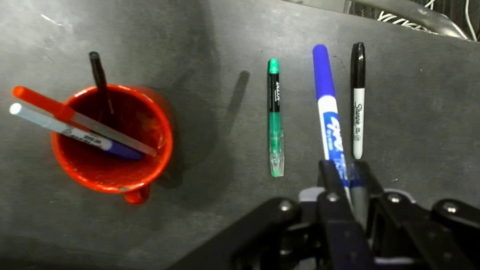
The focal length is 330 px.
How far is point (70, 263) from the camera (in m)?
0.36
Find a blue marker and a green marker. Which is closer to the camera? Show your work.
Blue marker: pixel (336, 155), depth ≈ 16.7 cm
Green marker: pixel (275, 129), depth ≈ 36.5 cm
Depths: 16.7 < 36.5
Answer: blue marker
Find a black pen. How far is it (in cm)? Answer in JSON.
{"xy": [358, 51], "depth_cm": 36.6}
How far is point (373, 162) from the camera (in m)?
0.41
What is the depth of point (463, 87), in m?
0.41
